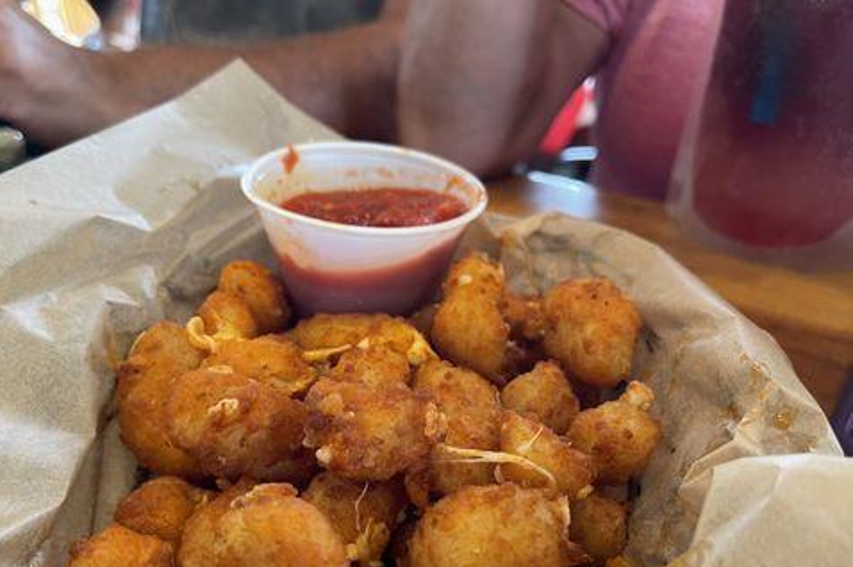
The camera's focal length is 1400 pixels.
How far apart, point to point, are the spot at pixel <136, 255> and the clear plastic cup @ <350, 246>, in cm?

5.7cm.

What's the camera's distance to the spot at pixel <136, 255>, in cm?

36.4cm.

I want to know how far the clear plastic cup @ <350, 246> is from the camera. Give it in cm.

35.4cm.

